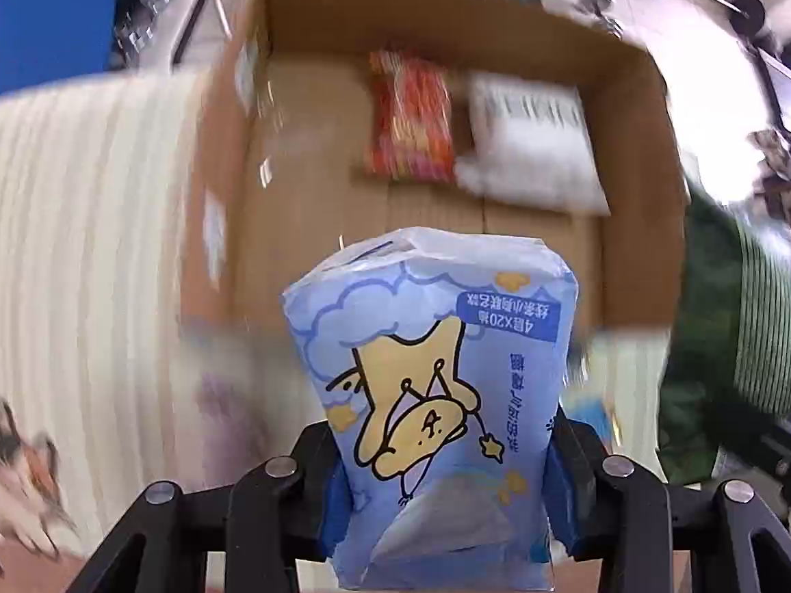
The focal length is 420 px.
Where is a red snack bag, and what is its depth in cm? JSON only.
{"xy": [414, 146], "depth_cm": 30.0}
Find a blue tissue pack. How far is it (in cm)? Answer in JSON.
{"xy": [433, 340], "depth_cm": 8.6}
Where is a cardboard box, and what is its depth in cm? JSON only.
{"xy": [280, 192], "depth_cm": 29.8}
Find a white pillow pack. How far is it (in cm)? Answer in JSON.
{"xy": [536, 158], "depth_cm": 29.9}
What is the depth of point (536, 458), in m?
0.093
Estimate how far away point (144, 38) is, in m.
0.531
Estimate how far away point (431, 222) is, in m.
0.333
